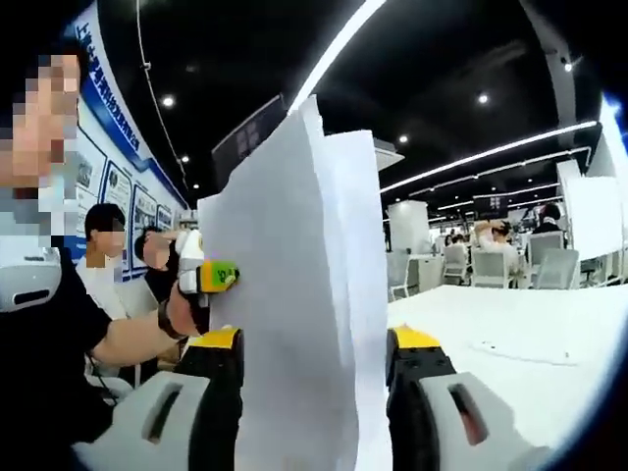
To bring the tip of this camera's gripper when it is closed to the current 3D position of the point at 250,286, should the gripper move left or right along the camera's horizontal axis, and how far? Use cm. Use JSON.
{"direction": "left", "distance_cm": 5.9}

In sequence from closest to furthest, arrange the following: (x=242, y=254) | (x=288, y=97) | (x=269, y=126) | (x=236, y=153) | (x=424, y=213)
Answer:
1. (x=242, y=254)
2. (x=269, y=126)
3. (x=236, y=153)
4. (x=288, y=97)
5. (x=424, y=213)

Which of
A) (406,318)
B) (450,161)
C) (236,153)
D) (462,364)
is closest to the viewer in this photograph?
(462,364)

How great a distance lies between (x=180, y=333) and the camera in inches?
9.60

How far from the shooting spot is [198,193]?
4997mm

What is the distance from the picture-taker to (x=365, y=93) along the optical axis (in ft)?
6.976

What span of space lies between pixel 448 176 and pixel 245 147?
529.3cm

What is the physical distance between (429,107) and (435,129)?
597mm

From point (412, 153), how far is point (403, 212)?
300.1 centimetres

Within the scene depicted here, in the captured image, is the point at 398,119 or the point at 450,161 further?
the point at 450,161

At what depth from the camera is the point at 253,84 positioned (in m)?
1.895

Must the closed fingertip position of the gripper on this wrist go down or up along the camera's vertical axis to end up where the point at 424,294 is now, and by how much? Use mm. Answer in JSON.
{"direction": "down", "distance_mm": 206}

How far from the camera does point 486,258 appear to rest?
165.0 centimetres

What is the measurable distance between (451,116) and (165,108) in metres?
4.187

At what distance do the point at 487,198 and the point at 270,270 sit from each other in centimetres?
307.2

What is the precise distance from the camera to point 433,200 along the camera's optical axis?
18.558 feet

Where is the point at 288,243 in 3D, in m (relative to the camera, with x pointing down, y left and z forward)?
(0.003, 0.015, 0.121)

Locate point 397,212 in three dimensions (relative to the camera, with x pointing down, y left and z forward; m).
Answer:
(-0.843, -2.737, 6.358)

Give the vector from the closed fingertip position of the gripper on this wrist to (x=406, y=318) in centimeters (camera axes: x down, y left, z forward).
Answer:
(20.3, -28.5, 45.2)

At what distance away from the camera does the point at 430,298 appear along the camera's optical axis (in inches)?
29.70

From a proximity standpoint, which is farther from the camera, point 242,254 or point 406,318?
point 406,318

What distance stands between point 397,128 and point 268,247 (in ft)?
11.491

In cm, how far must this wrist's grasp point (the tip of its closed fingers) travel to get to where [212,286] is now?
11.2

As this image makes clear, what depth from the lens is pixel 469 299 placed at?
620mm

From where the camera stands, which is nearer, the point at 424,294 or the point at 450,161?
the point at 424,294

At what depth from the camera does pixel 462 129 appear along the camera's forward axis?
245.4 centimetres

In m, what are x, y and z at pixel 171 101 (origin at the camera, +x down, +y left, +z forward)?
(-1.499, 1.571, 1.468)
